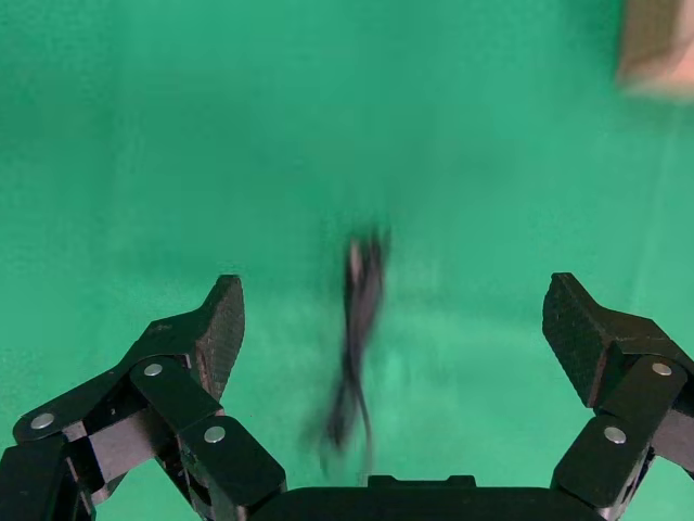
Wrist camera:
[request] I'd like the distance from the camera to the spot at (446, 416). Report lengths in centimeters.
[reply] 30.1
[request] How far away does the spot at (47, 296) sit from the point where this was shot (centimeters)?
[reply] 26.7
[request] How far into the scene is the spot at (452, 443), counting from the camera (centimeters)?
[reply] 30.5
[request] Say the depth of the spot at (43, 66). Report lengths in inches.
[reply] 10.0
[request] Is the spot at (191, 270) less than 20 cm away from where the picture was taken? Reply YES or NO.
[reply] NO
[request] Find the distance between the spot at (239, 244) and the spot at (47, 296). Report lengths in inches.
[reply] 4.3
